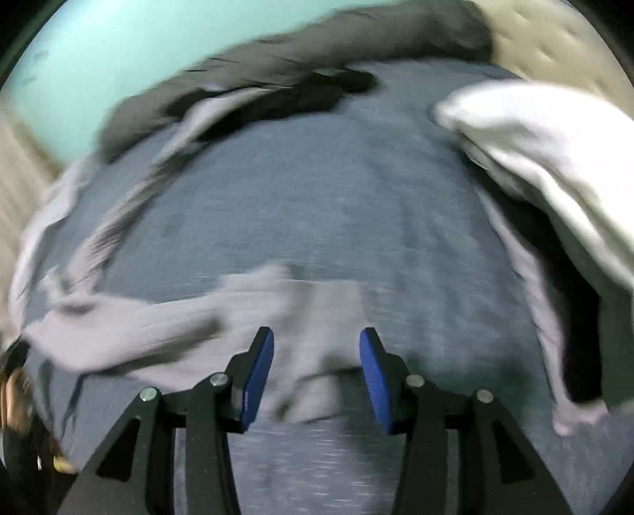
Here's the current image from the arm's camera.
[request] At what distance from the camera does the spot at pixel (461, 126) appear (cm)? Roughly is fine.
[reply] Around 22 cm.
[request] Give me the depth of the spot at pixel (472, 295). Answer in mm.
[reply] Around 189 mm.
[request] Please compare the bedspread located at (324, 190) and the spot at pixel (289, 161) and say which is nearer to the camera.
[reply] The bedspread located at (324, 190).
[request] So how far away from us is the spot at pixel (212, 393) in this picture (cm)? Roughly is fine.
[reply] Around 7 cm.
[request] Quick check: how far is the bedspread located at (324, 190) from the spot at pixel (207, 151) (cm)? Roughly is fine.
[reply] Around 36 cm.
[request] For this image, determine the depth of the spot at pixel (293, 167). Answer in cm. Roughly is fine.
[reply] Around 35 cm.
